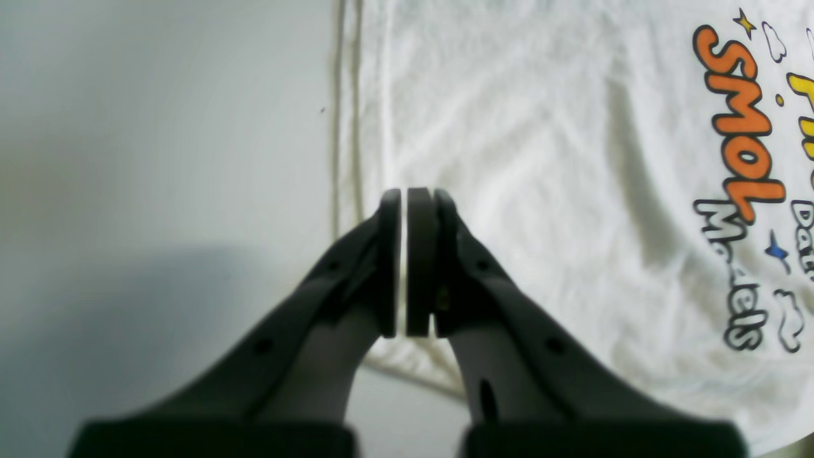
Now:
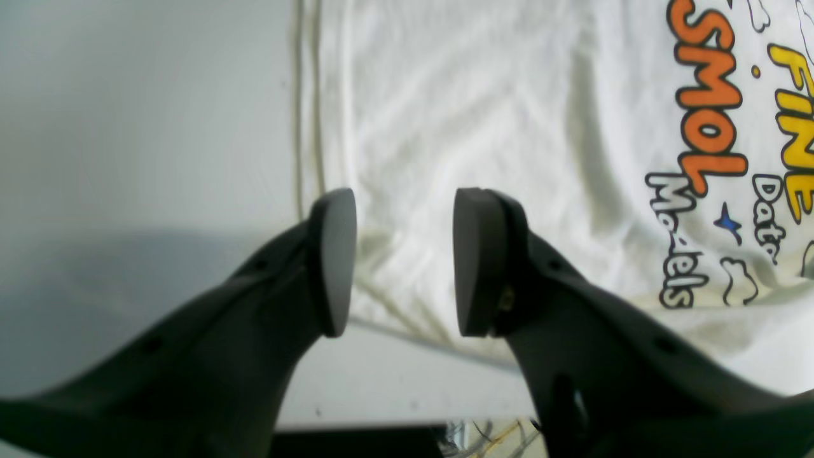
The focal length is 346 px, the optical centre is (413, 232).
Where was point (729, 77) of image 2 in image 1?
[757, 105]
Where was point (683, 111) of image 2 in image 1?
[721, 137]
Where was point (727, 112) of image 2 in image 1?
[760, 139]
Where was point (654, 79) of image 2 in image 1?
[689, 107]
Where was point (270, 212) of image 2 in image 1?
[303, 244]
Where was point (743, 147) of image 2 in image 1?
[779, 174]
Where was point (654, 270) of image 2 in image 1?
[716, 306]
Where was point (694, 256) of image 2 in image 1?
[753, 288]
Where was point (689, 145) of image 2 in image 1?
[731, 172]
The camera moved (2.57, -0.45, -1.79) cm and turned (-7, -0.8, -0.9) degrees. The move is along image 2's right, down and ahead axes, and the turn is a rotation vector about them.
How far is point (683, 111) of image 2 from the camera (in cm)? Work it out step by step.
Same point in image 1: (721, 137)
Lens distortion: small
Without the rotation = (721, 137) rotated by (7, 0.8, 0.9) degrees = (745, 93)
Shift in x = 745 - 683 = 62 px
Pixels from centre = 745 - 413 = 332 px
Depth = (focal length * move right - pixels from centre * move ahead) / shift = (346 * 2.57 - 332 * (-1.79)) / 62 = (889.22 - (-594.28)) / 62 = 1483.5 / 62 = 23.9 cm
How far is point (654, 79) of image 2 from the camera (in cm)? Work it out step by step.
Same point in image 1: (689, 107)
Lens distortion: small
Without the rotation = (689, 107) rotated by (7, 0.8, 0.9) degrees = (715, 60)
Shift in x = 715 - 654 = 61 px
Pixels from centre = 715 - 413 = 302 px
Depth = (focal length * move right - pixels from centre * move ahead) / shift = (346 * 2.57 - 302 * (-1.79)) / 61 = (889.22 - (-540.58)) / 61 = 1429.8 / 61 = 23.4 cm
